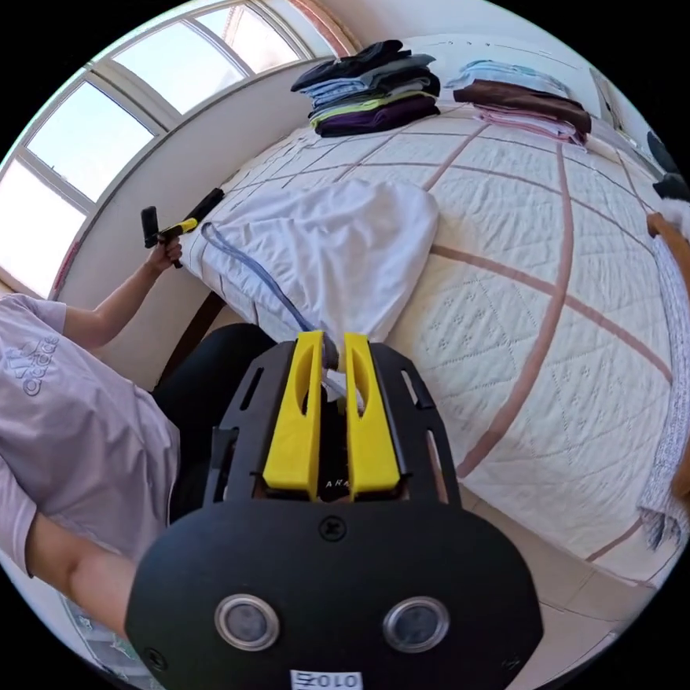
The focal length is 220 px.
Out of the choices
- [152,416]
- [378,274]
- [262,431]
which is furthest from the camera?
[152,416]

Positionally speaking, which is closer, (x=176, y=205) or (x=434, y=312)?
(x=434, y=312)

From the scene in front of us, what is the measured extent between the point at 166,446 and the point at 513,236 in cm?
55.1

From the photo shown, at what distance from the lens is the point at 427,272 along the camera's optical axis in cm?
18.9

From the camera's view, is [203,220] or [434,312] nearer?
[434,312]

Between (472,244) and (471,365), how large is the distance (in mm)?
119

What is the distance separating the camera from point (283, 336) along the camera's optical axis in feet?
1.015

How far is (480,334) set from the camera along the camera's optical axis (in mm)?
150

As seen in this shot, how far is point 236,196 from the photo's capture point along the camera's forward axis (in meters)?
0.631

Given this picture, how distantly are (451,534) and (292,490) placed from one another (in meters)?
0.046

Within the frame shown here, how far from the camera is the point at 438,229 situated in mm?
203

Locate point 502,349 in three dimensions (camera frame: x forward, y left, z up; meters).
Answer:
(0.139, -0.116, -0.001)

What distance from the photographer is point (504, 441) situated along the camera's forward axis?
12.5cm

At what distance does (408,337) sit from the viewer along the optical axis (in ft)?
0.594

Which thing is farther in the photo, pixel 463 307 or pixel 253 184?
pixel 253 184

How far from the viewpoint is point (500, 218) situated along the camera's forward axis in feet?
0.583

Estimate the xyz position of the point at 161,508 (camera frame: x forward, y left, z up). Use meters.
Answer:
(0.206, 0.287, -0.248)

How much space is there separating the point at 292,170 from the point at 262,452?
2.242ft

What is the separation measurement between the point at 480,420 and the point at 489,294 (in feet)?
0.328

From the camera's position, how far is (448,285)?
0.175 metres

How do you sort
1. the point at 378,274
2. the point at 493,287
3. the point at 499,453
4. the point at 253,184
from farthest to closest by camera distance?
the point at 253,184
the point at 378,274
the point at 493,287
the point at 499,453

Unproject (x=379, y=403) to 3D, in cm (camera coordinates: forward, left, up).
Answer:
(8.0, -1.3, -2.2)

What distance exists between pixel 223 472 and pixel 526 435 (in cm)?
17.7
